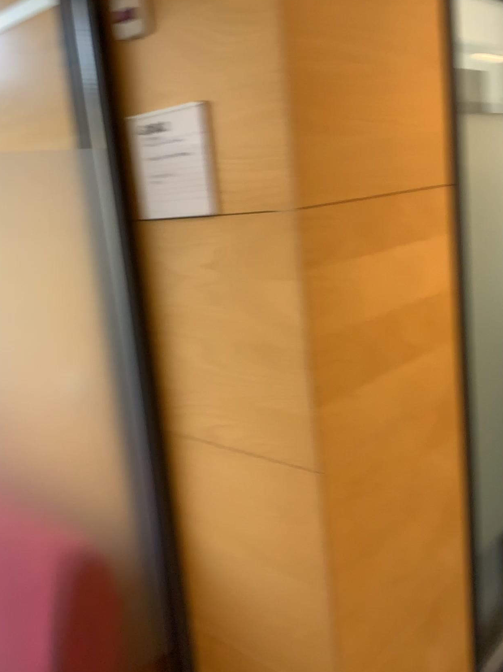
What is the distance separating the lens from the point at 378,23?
4.32 feet

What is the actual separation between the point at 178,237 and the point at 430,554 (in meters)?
1.00

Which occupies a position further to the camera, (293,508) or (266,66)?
(293,508)

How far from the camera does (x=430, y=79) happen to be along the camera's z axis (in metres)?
1.50

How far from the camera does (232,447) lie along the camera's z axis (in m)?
1.40

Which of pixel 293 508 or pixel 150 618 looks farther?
pixel 150 618

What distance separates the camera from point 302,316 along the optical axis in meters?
1.20

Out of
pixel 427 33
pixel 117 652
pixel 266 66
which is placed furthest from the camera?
pixel 117 652

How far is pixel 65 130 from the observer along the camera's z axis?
1508mm

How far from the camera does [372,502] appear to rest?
4.71 ft

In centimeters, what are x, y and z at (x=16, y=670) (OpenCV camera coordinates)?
(-51, 73, 144)

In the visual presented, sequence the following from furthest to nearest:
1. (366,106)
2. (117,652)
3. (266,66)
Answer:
(117,652), (366,106), (266,66)

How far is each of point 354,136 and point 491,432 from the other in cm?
103

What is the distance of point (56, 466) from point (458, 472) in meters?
1.00

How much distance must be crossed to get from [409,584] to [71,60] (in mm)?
1435

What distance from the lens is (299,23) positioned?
112 cm

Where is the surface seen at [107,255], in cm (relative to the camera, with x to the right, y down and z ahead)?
(-32, -18, 145)

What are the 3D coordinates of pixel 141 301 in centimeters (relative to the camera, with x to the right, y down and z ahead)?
(-25, -8, 148)

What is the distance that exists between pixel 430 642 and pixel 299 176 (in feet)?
4.07

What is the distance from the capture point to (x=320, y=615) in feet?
4.40

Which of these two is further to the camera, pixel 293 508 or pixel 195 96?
pixel 293 508

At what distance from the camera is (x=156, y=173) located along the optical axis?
135 centimetres

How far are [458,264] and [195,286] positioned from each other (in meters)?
0.82
